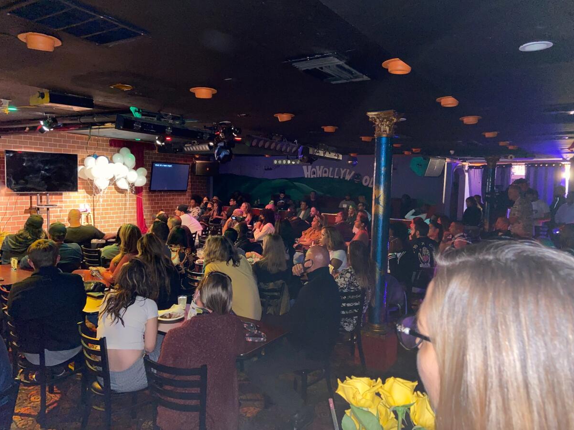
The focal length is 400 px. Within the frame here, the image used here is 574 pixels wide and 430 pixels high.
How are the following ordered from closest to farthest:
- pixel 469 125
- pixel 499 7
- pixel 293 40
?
pixel 499 7, pixel 293 40, pixel 469 125

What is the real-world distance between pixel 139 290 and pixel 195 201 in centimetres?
957

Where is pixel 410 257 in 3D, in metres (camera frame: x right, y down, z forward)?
(1.55, 0.53, 4.98)

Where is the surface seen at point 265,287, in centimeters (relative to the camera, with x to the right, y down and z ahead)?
(-22, 74, 405)

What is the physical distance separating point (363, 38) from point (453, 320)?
2411 millimetres

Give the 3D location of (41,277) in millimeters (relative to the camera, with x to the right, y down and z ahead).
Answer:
(-1850, 470, 2994)

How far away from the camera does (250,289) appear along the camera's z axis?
3.51 meters

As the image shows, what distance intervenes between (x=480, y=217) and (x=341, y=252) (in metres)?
5.51

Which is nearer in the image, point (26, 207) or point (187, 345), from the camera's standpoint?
point (187, 345)

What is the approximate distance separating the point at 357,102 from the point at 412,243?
196cm

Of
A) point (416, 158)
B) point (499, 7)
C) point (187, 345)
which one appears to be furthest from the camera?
point (416, 158)

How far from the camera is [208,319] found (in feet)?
7.44

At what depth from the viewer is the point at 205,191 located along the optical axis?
13715 mm

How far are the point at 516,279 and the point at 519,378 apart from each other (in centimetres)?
13

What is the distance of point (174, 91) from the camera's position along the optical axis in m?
4.29

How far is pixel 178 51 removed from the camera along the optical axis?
116 inches

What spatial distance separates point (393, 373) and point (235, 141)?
6.73 meters

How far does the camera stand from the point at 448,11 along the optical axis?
174cm

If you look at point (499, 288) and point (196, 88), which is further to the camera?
point (196, 88)

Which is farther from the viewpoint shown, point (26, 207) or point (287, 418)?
point (26, 207)

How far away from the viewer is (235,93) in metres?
4.34

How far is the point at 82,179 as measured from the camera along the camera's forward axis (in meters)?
9.36

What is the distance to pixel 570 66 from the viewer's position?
9.27ft
